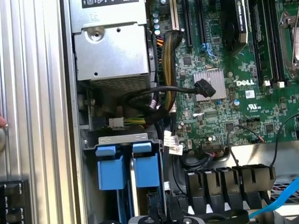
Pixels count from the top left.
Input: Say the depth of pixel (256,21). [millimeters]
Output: 329mm
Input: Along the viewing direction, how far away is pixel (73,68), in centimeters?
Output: 19.2cm
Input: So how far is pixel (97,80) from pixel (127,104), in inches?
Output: 3.6in
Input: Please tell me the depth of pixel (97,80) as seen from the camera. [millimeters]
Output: 198mm
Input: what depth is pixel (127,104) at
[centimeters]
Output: 28.6cm
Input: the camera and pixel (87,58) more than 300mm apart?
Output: no
